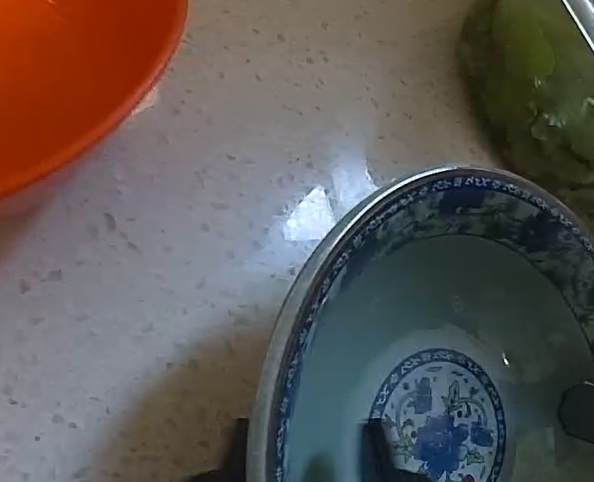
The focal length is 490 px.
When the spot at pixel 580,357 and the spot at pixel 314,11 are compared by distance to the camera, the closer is the spot at pixel 580,357.
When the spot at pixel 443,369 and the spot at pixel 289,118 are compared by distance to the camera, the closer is the spot at pixel 443,369.
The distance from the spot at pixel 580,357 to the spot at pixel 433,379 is 5.7 centimetres.
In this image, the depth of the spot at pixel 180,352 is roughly 13.1 centimetres.
